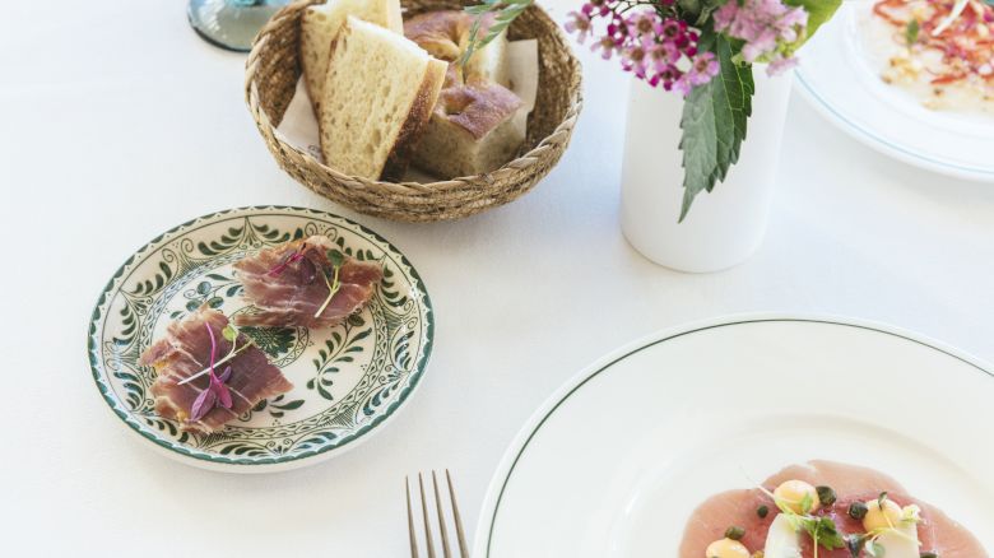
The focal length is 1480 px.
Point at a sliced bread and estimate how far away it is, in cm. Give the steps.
Location: (467, 100)
Endpoints: (453, 10), (478, 173)
Apparent size = √((478 - 453)² + (173 - 10)²) = 165 px
Real size ≈ 8.8 cm
Depth = focal length × real size / apparent size = 1480 × 8.8 / 165 = 78.9 cm
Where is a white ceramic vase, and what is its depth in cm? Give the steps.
Location: (713, 210)
Endpoints: (654, 261), (761, 68)
Apparent size = √((761 - 654)² + (261 - 68)²) = 221 px
Real size ≈ 11.0 cm
Depth = focal length × real size / apparent size = 1480 × 11.0 / 221 = 73.7 cm
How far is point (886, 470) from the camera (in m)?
0.67
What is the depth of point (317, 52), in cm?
82.0
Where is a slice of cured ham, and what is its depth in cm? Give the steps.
Location: (196, 358)
Endpoints: (142, 357), (291, 389)
Apparent size = √((291 - 142)² + (389 - 357)²) = 152 px
Real size ≈ 7.1 cm
Depth = focal length × real size / apparent size = 1480 × 7.1 / 152 = 69.1 cm
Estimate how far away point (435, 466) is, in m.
0.69
